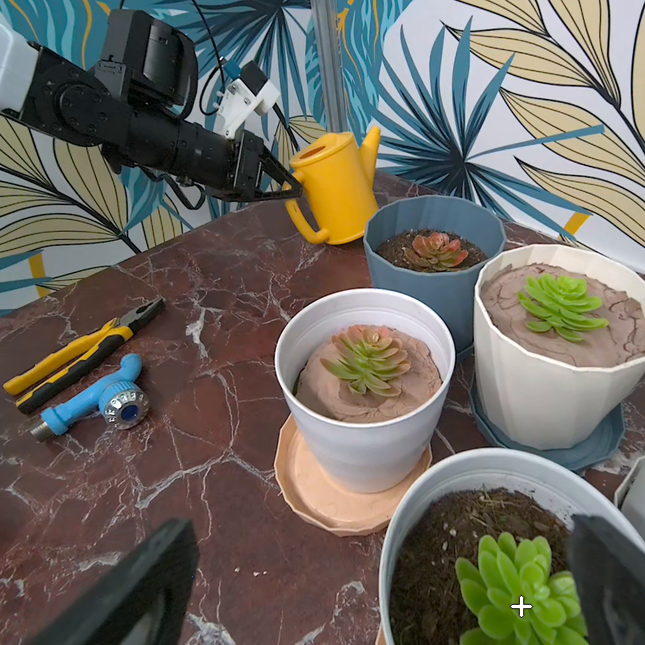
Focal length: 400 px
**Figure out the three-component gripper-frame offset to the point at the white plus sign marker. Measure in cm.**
6.1 cm right, 9.7 cm down, 3.9 cm forward

